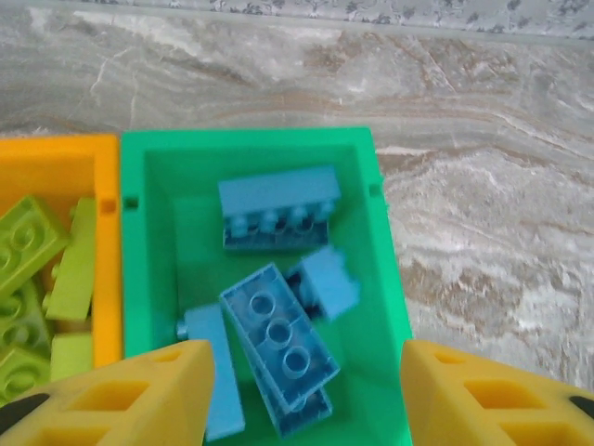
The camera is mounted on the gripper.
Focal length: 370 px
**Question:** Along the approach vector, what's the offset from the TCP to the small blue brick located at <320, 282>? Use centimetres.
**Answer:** approximately 8 centimetres

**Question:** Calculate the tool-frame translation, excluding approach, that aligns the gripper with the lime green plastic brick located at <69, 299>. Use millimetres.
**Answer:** left 119 millimetres; down 41 millimetres

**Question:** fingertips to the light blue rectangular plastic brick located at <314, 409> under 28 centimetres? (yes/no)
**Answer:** yes

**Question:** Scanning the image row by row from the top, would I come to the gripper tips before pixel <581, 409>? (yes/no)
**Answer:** yes

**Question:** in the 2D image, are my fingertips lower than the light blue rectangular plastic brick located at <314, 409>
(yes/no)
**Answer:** no

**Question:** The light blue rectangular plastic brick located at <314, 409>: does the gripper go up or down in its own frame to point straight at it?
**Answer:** down

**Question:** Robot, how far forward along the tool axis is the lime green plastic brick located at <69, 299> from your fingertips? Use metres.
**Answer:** approximately 0.08 metres

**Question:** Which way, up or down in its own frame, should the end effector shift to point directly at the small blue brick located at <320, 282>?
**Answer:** down

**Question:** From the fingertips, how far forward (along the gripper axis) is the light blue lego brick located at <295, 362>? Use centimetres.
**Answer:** approximately 6 centimetres

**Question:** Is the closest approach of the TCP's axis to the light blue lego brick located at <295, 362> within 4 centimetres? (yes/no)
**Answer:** no

